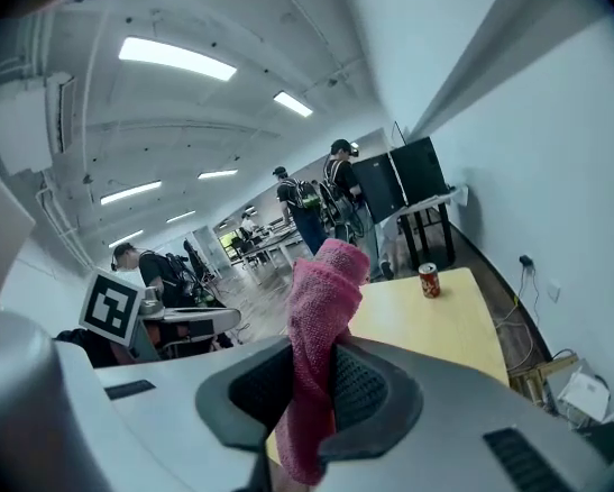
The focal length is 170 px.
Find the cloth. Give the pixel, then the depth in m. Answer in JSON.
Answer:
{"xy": [317, 337], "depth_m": 0.086}

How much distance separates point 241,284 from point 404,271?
3.739m

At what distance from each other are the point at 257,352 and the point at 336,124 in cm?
520.7

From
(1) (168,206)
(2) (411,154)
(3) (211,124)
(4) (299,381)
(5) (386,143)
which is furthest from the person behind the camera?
(1) (168,206)

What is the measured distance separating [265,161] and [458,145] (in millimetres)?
5020

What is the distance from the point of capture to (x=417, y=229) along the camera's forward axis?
2.469m

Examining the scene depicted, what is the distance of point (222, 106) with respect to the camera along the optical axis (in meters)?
2.429

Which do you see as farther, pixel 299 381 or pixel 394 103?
pixel 394 103

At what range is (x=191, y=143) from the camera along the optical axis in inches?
118.01

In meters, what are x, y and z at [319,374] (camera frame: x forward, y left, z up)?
(0.082, -0.006, -0.073)

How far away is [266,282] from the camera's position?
3582 mm

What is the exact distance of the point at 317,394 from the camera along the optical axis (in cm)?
7.9

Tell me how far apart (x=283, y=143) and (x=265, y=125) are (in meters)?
1.019

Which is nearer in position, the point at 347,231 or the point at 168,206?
the point at 347,231

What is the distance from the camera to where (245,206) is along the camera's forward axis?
522.4cm

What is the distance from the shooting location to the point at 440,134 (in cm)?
133.6

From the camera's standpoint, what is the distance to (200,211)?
5.278 m

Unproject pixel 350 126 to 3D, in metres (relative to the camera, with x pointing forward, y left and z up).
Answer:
(3.861, -1.133, 3.180)
